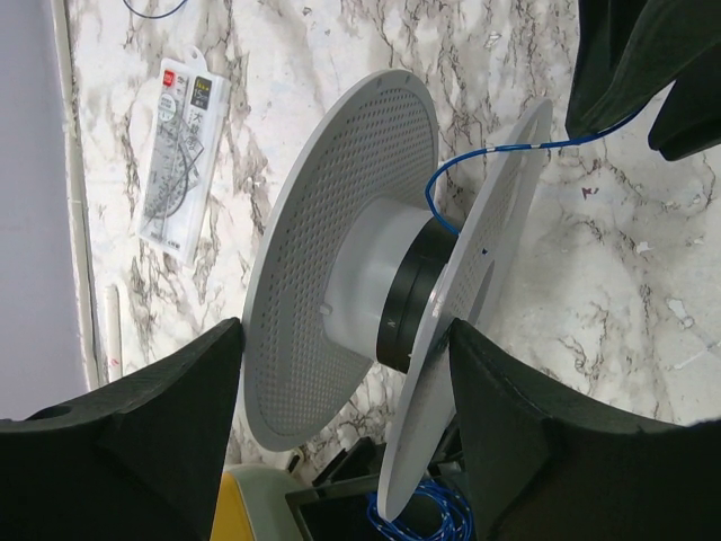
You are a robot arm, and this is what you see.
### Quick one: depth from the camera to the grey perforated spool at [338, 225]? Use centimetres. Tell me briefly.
Maybe 18.1 centimetres.

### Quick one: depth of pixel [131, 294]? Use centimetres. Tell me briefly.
Maybe 47.8 centimetres.

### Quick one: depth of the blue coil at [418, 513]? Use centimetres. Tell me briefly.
Maybe 36.2 centimetres.

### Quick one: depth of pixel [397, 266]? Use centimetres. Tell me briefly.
Maybe 18.2 centimetres.

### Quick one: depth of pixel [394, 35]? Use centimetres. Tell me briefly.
Maybe 31.0 centimetres.

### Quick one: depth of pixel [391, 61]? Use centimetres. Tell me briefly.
Maybe 31.4 centimetres.

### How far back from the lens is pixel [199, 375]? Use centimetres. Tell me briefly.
It's about 9.6 centimetres away.

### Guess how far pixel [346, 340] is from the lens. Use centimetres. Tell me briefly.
It's 19.7 centimetres away.

